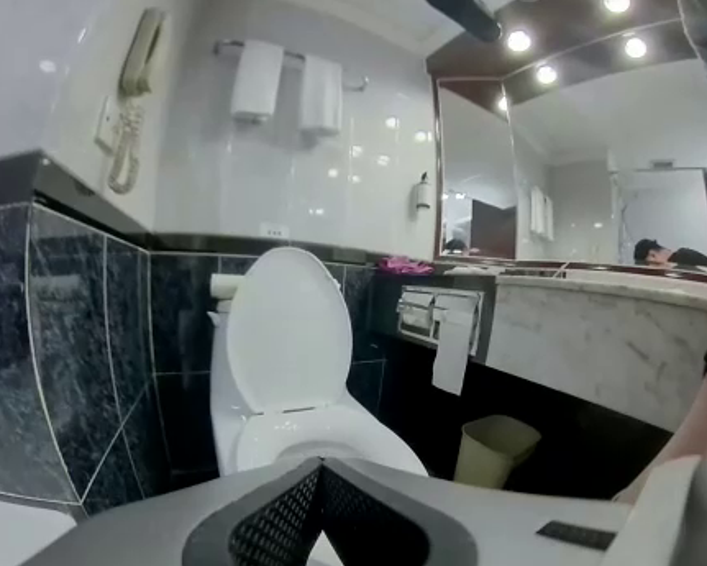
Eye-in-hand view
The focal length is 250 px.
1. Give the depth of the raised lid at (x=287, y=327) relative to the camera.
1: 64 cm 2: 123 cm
1
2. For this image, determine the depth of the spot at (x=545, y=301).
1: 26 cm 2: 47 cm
2
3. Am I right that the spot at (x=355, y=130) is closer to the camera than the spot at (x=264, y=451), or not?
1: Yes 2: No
2
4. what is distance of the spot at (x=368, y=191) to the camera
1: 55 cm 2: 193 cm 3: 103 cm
3
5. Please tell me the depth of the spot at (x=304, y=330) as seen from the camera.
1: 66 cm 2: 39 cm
1
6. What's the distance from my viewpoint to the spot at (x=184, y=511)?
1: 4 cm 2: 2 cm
1
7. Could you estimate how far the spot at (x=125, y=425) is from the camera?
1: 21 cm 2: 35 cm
2
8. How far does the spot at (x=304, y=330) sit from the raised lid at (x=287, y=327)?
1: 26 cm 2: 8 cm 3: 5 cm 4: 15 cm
3
